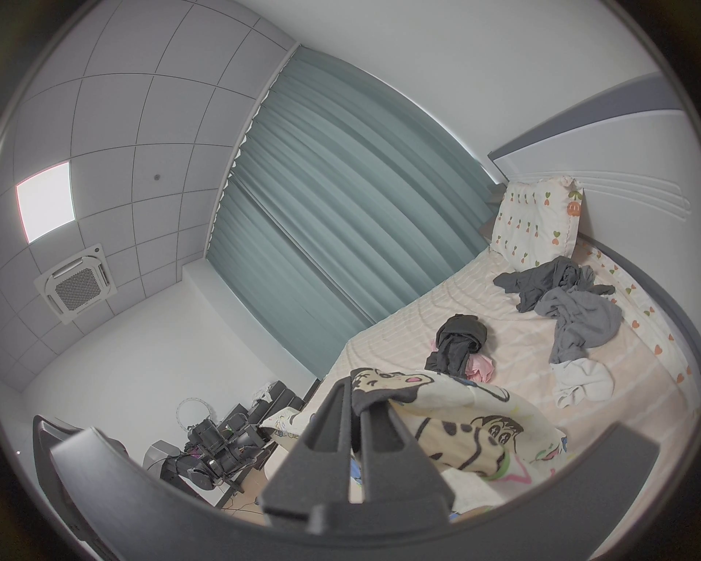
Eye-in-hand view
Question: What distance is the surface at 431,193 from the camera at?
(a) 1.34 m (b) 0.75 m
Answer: a

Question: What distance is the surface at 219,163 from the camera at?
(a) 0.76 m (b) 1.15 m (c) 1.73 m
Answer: c

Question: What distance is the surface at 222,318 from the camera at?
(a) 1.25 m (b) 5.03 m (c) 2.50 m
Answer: c

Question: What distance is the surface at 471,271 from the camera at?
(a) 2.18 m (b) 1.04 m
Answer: b

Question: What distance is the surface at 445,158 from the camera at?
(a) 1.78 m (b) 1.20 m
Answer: b

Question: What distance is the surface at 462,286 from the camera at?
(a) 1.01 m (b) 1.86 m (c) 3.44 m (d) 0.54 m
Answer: a

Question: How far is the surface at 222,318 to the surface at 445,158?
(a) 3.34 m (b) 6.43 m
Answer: a

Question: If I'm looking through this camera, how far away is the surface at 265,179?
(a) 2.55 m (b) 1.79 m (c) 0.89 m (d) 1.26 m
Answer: b

